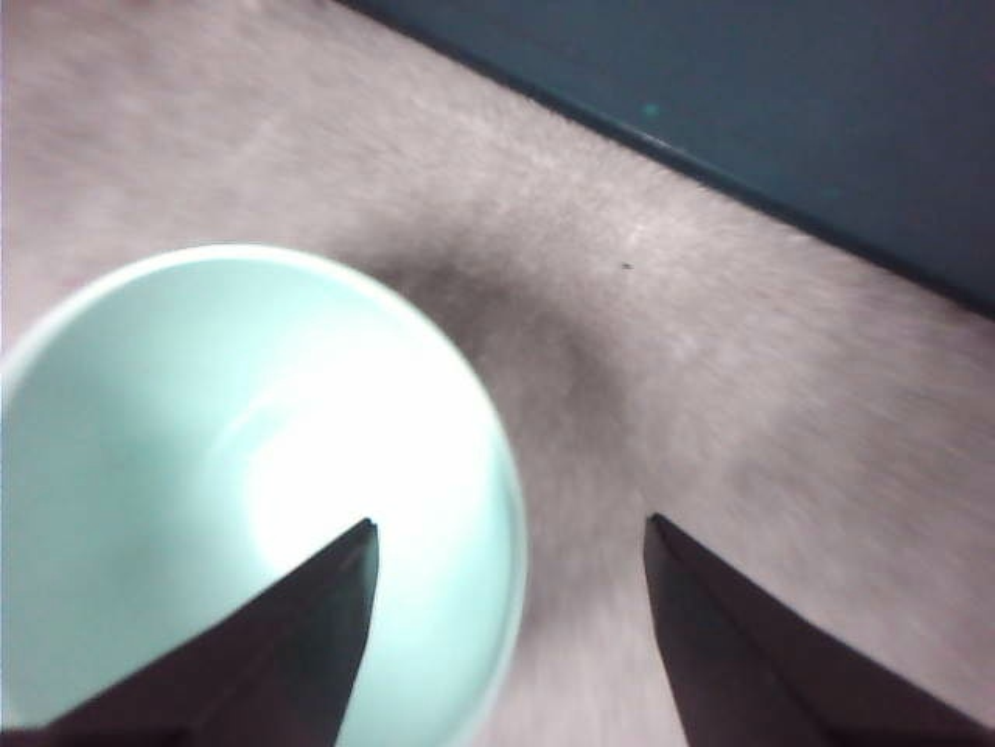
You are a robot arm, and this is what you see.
gripper-frame in-plane TCP move to the teal bowl located at (219, 405): 7.3 centimeters to the left, then 0.1 centimeters up
the teal bowl located at (219, 405) depth along approach from the fingertips: 5.6 centimeters
